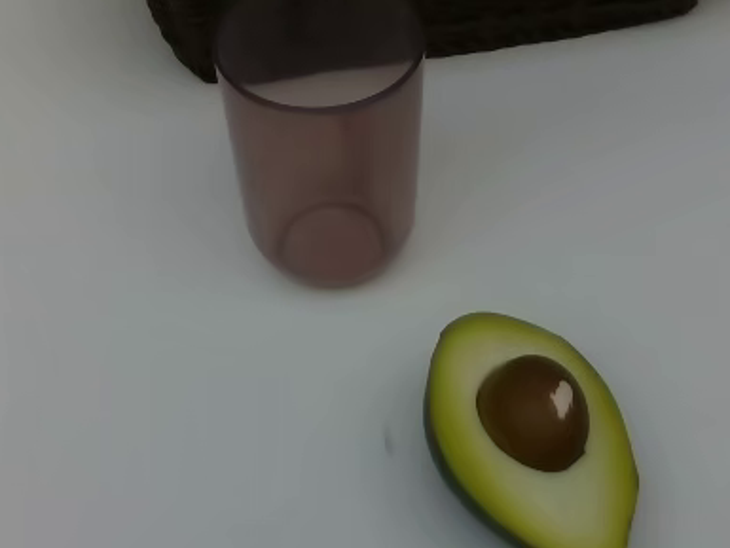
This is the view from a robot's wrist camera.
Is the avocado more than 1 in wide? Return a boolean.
True

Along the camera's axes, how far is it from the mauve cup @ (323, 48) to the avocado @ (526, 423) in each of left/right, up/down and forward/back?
Right 2.5 in / down 4.9 in / back 1.3 in

